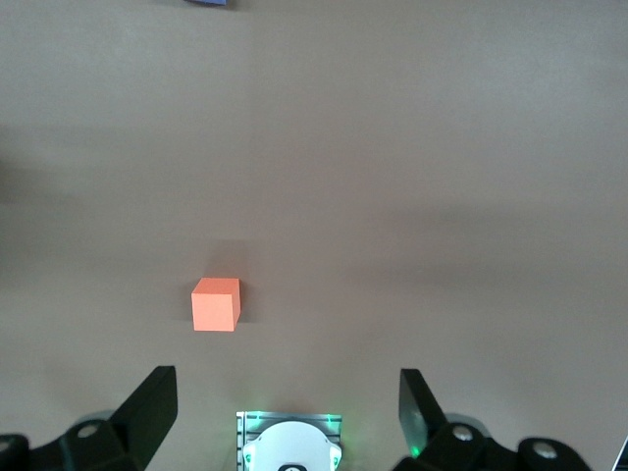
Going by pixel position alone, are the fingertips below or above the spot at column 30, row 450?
above
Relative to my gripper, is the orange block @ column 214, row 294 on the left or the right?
left
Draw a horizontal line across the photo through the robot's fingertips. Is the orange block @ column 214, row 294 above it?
yep
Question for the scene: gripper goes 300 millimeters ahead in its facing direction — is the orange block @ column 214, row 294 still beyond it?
yep
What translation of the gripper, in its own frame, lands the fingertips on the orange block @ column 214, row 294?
137 millimeters to the left; 72 millimeters down; 394 millimeters forward
